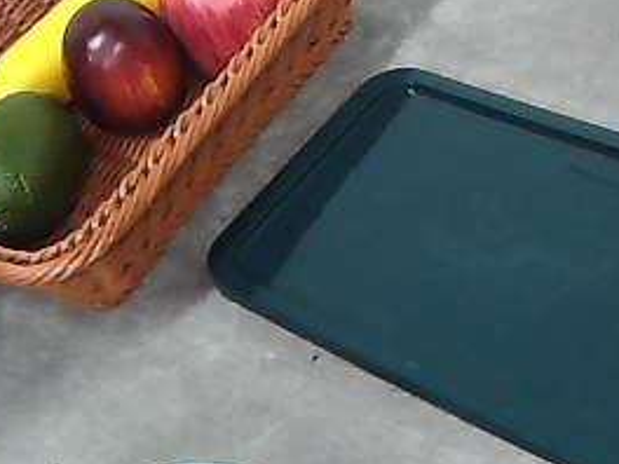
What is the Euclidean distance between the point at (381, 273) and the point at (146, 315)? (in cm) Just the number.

11.4

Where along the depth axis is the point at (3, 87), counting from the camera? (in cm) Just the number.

57.4

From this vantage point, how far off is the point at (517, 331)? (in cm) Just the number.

43.5

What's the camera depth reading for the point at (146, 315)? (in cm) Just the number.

50.3

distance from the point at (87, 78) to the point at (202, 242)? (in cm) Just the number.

10.1

